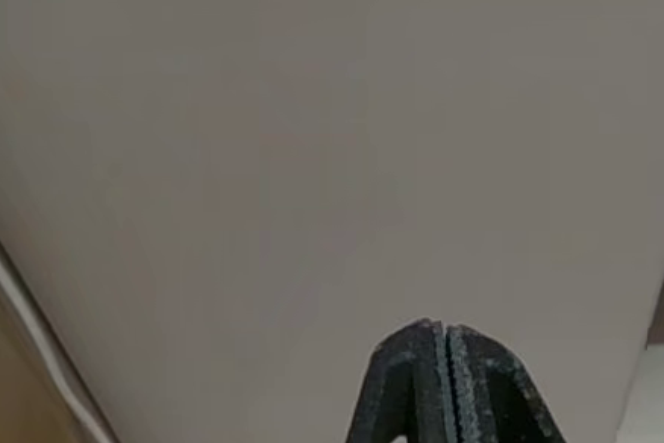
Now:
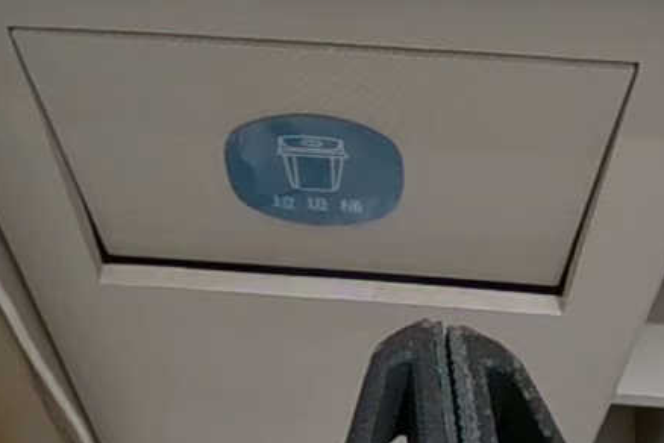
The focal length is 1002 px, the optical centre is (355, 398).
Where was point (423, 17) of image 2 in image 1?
out of view
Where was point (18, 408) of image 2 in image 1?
out of view
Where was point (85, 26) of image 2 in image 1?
out of view
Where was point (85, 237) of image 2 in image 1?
out of view
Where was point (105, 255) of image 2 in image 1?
out of view
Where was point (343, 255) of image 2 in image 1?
out of view
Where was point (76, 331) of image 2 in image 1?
out of view
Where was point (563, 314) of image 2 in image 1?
out of view
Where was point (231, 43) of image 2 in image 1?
out of view
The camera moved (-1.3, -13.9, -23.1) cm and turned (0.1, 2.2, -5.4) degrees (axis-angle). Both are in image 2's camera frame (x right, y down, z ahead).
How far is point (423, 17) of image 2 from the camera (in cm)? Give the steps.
In image 1: out of view, so can't triangulate
Depth by eye ≈ 45.2 cm
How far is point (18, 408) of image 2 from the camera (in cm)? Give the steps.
In image 1: out of view, so can't triangulate
Depth by eye ≈ 73.2 cm
